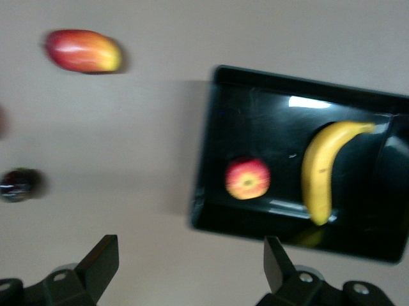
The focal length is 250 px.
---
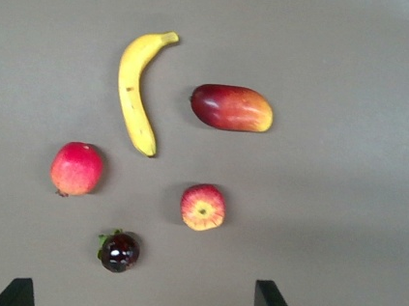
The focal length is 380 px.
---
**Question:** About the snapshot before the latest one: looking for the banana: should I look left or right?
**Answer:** right

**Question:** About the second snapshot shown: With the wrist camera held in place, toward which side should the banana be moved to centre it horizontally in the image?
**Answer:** right

